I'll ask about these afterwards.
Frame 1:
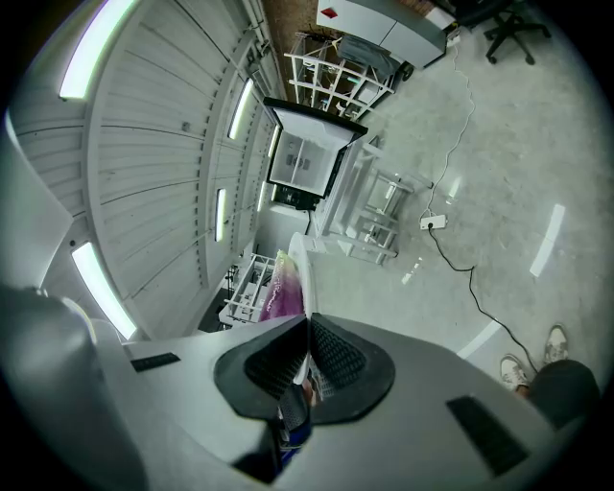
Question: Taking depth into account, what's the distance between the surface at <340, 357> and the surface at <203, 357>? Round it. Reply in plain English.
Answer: Around 3 in.

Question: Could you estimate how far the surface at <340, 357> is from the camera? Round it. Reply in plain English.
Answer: It's 3 in away.

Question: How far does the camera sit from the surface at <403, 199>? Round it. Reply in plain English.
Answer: The depth is 45 in.

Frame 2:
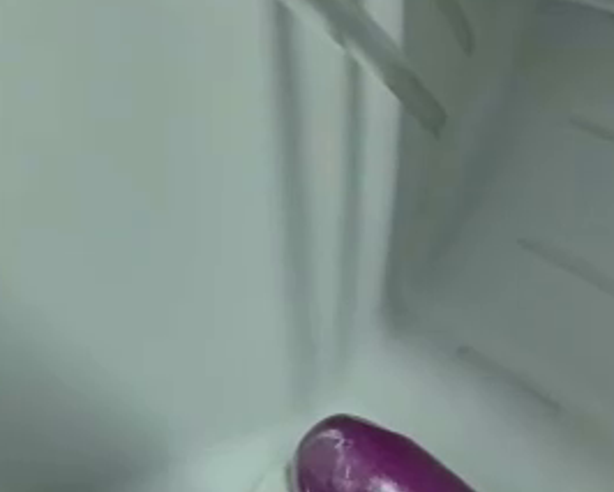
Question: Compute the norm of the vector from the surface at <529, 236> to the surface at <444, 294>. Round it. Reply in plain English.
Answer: approx 2 in

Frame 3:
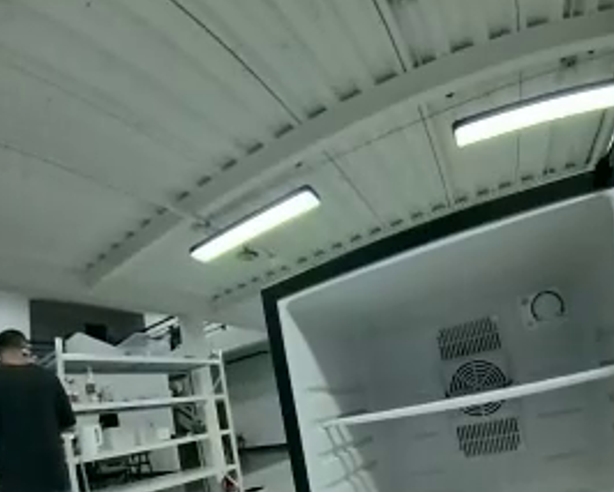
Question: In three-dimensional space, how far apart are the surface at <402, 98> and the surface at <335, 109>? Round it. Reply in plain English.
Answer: About 15 in, straight-line.

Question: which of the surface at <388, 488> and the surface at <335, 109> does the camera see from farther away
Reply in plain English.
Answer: I'd go with the surface at <335, 109>.

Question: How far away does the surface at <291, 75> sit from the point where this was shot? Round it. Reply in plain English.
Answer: About 75 in.

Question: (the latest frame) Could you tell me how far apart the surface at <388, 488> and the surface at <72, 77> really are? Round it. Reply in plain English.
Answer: 80 in

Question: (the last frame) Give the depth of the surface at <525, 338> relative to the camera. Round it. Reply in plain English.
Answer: Somewhere near 16 in.

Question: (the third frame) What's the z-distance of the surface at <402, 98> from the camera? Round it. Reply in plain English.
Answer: 78 in from the camera.

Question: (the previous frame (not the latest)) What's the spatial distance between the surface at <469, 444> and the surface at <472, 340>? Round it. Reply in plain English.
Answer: Approximately 2 in.

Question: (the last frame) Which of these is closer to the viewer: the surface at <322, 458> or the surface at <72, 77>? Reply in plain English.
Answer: Looks like the surface at <322, 458>.

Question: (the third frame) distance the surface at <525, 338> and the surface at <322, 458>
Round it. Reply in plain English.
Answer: That's roughly 12 in.

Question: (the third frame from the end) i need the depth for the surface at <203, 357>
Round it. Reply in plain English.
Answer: 2 in.

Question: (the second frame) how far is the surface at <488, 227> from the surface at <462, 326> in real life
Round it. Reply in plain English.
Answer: roughly 2 in

